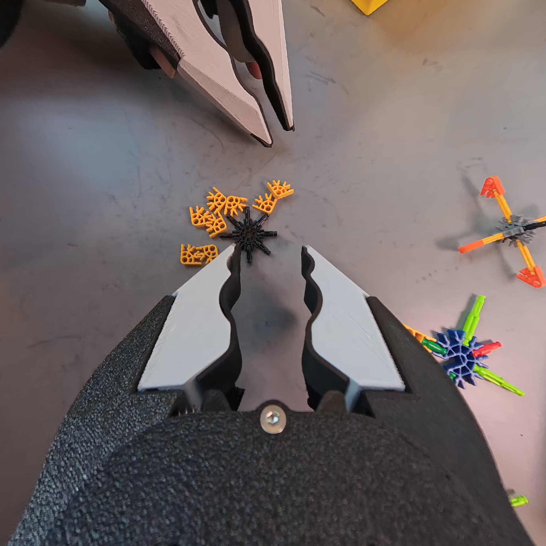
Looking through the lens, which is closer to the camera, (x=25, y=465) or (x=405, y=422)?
(x=405, y=422)

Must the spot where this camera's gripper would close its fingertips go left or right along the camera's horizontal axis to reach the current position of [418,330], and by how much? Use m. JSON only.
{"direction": "right", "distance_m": 0.102}

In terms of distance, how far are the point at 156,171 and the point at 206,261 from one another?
0.08 metres

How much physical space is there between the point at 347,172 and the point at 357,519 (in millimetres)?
182

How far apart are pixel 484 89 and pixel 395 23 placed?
0.09 m

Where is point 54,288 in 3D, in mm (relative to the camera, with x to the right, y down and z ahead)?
(-154, 11, 161)

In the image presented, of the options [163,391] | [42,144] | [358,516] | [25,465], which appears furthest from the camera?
[42,144]

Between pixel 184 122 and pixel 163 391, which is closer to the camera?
pixel 163 391

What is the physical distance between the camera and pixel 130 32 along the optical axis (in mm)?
121

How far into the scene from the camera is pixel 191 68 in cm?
12.0

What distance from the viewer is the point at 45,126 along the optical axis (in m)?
0.17

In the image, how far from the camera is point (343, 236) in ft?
0.55

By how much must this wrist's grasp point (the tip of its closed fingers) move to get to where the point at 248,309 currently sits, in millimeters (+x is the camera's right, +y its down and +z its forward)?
(-17, 40, 9)

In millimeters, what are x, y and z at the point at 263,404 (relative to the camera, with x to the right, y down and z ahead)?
(-6, 88, 153)

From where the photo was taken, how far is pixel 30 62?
177 millimetres

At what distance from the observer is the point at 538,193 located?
0.563 feet

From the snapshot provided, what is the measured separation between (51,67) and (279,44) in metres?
0.18

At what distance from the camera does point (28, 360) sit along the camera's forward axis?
0.16m

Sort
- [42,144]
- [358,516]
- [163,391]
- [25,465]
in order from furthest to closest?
[42,144] > [25,465] > [163,391] > [358,516]

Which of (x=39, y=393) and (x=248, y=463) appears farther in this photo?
(x=39, y=393)

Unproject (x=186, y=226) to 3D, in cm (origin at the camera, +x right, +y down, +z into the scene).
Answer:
(-6.3, -3.4, 16.7)

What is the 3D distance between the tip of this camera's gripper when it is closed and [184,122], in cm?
12.3

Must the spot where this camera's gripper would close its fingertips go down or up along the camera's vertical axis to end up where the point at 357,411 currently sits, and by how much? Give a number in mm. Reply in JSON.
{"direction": "down", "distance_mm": 53}

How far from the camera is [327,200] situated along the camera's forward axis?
17.0cm

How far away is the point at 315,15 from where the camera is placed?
18.3 cm

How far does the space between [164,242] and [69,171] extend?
0.09m

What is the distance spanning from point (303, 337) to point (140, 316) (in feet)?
0.38
